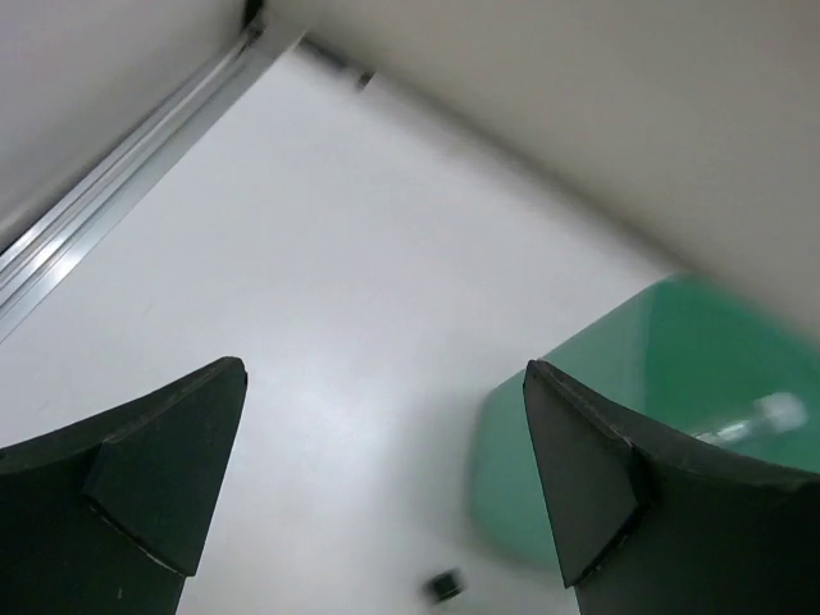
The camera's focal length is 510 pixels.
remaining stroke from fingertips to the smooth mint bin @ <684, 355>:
6.9 inches.
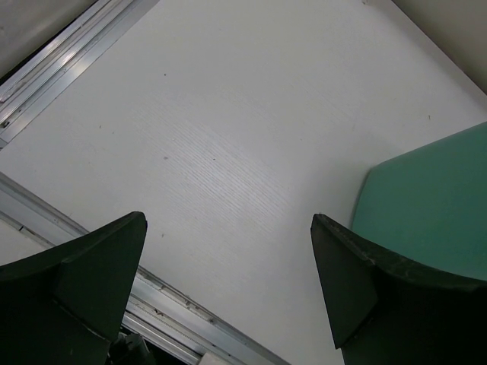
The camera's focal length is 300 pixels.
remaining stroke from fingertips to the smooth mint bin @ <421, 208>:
5.0 inches.
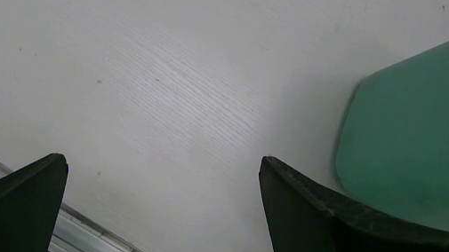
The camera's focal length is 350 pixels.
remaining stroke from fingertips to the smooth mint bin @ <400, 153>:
4.5 inches.
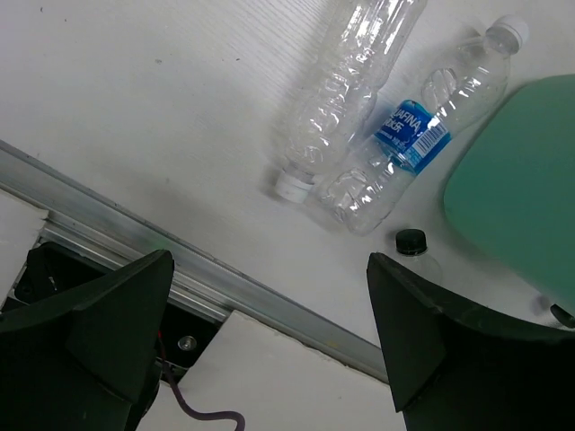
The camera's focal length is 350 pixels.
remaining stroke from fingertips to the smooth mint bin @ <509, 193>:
4.8 inches.
